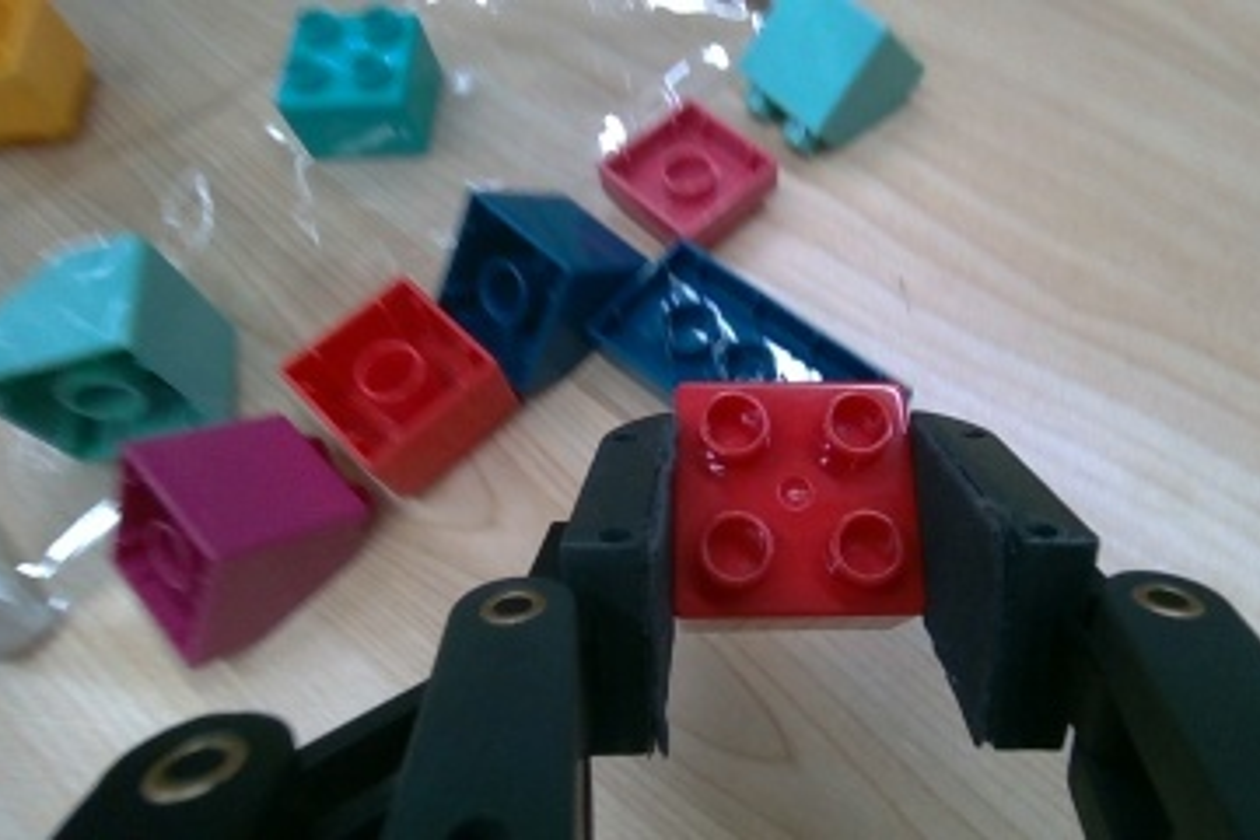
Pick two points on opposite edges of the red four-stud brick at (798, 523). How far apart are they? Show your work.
Actual size: about 3.2 cm
Endpoints: (798, 383), (798, 617)
Size in pixels = 617 - 383 = 234 px
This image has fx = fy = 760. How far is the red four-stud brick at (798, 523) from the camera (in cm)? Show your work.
Depth = focal length * actual size / size in pixels = 760 * 3.2 / 234 = 10.4 cm
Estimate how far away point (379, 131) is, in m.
0.193
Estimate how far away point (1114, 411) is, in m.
0.170
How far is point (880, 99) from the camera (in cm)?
19.6
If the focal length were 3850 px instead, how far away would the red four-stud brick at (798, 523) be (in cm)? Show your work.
Depth = focal length * actual size / size in pixels = 3850 * 3.2 / 234 = 52.6 cm
